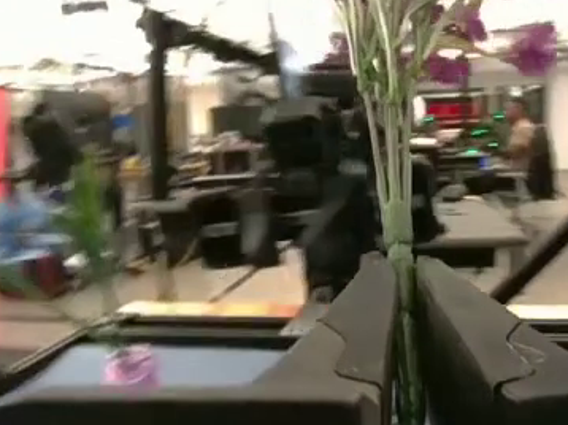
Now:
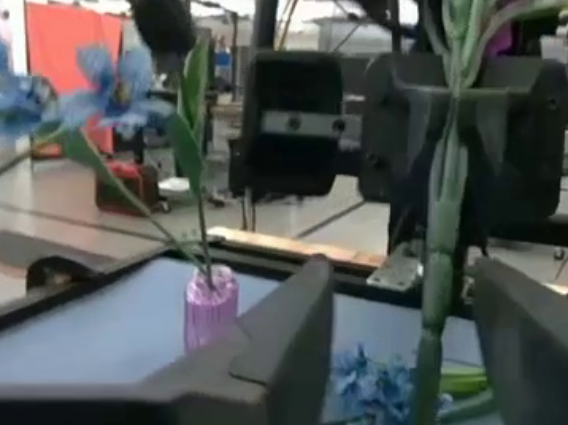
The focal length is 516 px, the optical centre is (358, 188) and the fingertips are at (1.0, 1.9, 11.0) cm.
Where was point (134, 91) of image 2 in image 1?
[34, 224]
